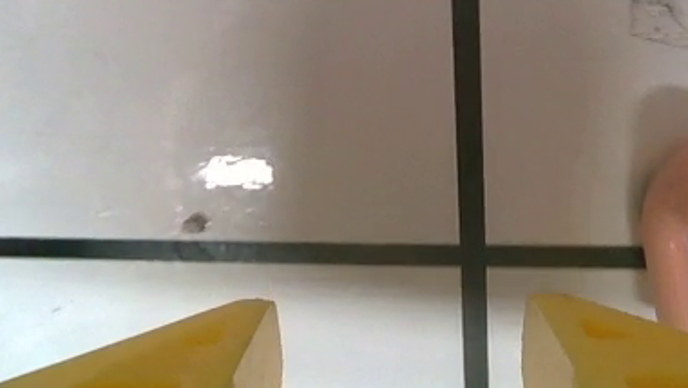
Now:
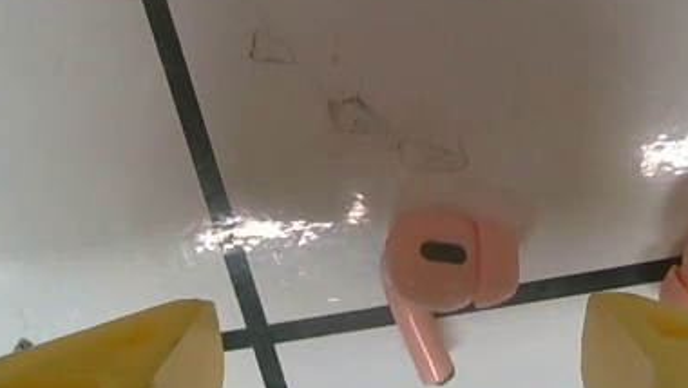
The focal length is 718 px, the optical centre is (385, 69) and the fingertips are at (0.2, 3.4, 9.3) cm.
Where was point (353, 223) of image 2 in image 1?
[616, 146]
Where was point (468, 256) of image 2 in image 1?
out of view
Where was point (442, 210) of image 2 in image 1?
out of view
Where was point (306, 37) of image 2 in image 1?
out of view
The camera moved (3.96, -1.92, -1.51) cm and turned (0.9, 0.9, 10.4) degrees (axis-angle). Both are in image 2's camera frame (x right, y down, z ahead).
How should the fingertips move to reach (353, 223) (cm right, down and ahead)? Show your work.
In image 1: (616, 146)
Lens distortion: small
Corrected for the turn = (616, 146) rotated by (-0.9, -0.9, -10.4) degrees = (615, 115)
Parallax in x = 615 - 353 = 262 px
Pixels from centre = 615 - 385 = 230 px
Depth = (focal length * move right - pixels from centre * move ahead) / parallax = (718 * 3.96 - 230 * (-1.51)) / 262 = (2843.28 - (-347.3)) / 262 = 3190.58 / 262 = 12.2 cm
Right of the camera = (x - centre x) * depth / focal length = (353 - 385) * 12.2 / 718 = -0.5 cm
Down from the camera = (y - centre y) * depth / focal length = (223 - 69) * 12.2 / 718 = 2.6 cm
Offset = (right, down, depth) - fingertips = (-0.5, 2.6, 12.2) - (0.2, 3.4, 9.3) = (-0.7, -0.8, 2.9) cm
Between the fingers? no
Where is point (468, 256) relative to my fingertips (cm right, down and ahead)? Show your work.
In image 1: out of view, so can't triangulate
Depth by eye: about 11.1 cm
Right of the camera = (x - centre x) * depth / focal length = (468 - 385) * 11.1 / 718 = 1.3 cm
Down from the camera = (y - centre y) * depth / focal length = (256 - 69) * 11.1 / 718 = 2.9 cm
Offset = (right, down, depth) - fingertips = (1.3, 2.9, 11.1) - (0.2, 3.4, 9.3) = (1.1, -0.5, 1.8) cm
Between the fingers? no
